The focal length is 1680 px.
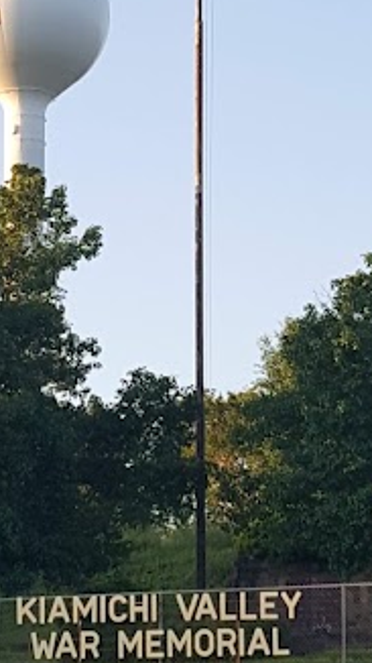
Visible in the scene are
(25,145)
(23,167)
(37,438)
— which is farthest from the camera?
(25,145)

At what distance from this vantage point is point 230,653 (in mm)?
29543

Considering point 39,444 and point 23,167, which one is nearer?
point 39,444

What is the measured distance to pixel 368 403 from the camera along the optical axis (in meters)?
37.1

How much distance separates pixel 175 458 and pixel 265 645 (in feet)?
25.0

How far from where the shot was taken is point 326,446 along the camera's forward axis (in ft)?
121

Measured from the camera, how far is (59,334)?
37292mm

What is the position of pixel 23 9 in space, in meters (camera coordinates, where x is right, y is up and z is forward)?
(-4.63, 9.17, 47.91)

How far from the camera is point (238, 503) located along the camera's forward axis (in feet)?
140

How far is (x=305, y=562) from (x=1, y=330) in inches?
456

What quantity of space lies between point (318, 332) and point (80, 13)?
1520 centimetres

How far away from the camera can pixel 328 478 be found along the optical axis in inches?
1436

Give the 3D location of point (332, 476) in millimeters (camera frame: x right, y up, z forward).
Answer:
(3166, -3143, 36454)

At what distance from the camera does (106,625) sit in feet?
97.9

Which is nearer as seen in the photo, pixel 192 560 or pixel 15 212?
pixel 15 212

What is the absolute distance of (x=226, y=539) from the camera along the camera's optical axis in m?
54.1

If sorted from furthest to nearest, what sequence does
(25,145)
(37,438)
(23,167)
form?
(25,145), (23,167), (37,438)

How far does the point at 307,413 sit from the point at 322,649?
5.84m

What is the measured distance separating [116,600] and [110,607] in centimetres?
18

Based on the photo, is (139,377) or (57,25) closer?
(139,377)

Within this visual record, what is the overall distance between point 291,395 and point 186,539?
20.0 metres

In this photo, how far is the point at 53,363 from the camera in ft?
122

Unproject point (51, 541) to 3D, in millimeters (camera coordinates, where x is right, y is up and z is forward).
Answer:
(-2710, -4250, 34074)
